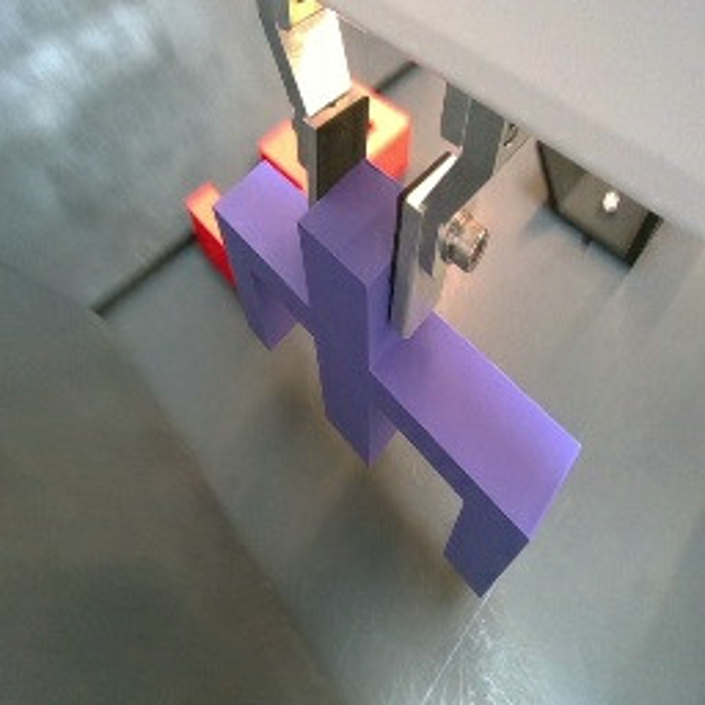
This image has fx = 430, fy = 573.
I'd like the distance from the camera to the point at [56, 196].
around 274 millimetres
Which sits closer to the camera, the point at [381, 587] or the point at [64, 141], in this frame?
the point at [381, 587]
I'd like to know how much farther the point at [56, 28] is than the point at [249, 527] from where the camera is.
around 46 millimetres
For the point at [304, 386] and the point at [549, 651], which is farther from the camera?
the point at [304, 386]
